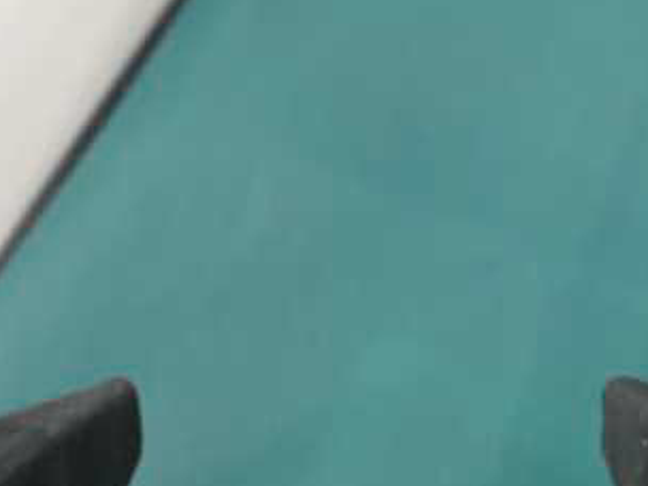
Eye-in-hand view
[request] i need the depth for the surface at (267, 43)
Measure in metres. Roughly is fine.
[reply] 0.44 m
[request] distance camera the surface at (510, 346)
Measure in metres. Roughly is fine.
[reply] 0.39 m
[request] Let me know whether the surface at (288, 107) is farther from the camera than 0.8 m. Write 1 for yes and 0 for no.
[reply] 0
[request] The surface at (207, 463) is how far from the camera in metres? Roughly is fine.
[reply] 0.37 m
